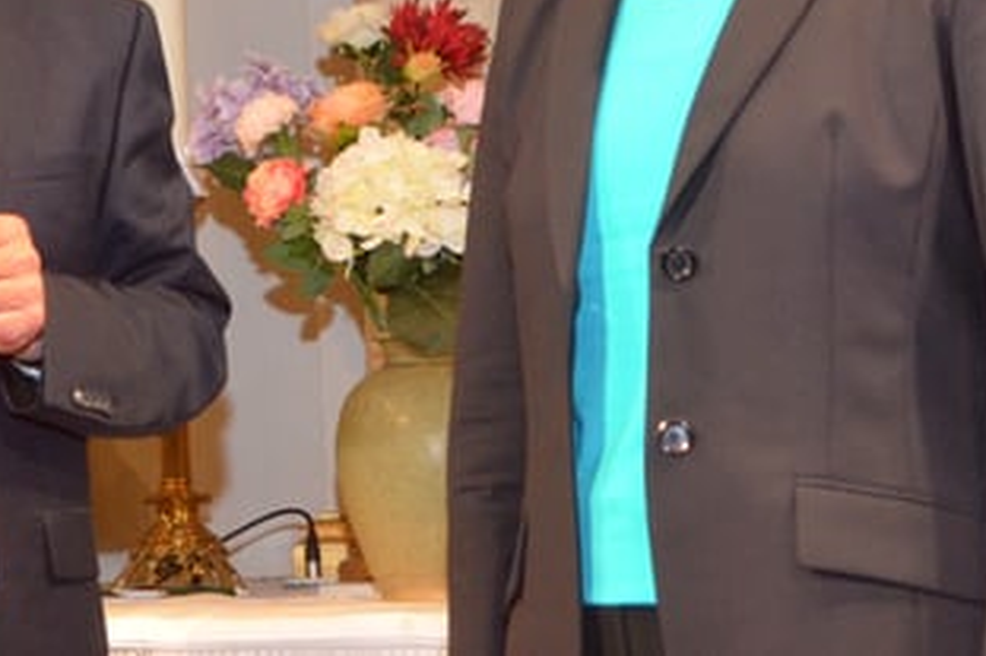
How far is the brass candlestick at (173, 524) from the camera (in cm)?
412.1
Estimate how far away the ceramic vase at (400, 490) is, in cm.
386.5
